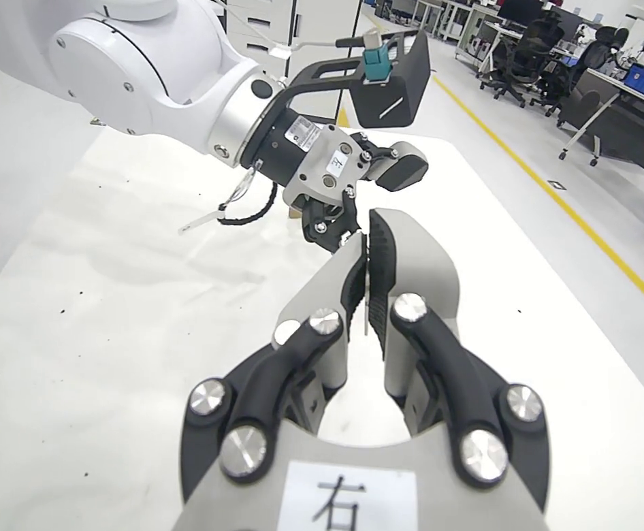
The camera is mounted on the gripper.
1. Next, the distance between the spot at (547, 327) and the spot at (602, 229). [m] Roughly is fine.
2.18 metres
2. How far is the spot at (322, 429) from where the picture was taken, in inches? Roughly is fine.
9 inches
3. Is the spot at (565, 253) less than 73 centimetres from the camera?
No
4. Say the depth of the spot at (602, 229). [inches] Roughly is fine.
73 inches
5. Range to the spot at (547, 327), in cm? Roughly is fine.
33 centimetres
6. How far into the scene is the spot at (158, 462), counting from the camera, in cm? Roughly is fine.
22 centimetres
